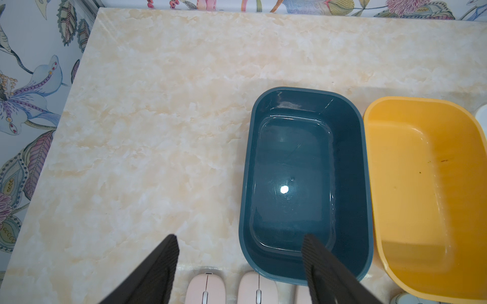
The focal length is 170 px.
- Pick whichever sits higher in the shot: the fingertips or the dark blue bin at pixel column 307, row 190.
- The dark blue bin at pixel column 307, row 190.
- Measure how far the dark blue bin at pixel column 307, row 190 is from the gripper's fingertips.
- 8.6 in.
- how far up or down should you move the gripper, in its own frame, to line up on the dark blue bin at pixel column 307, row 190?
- Down: 3.9 in.
